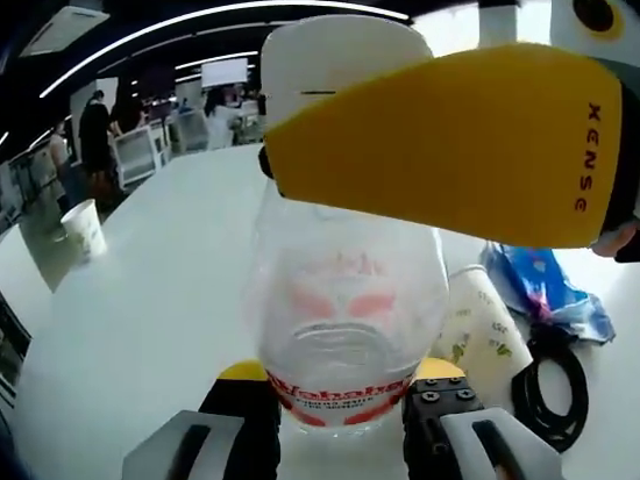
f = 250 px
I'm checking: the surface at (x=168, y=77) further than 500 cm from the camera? no
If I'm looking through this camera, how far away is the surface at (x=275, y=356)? 6.8 cm from the camera.
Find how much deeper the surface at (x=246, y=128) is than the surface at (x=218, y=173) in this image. Around 197.7 cm deeper.
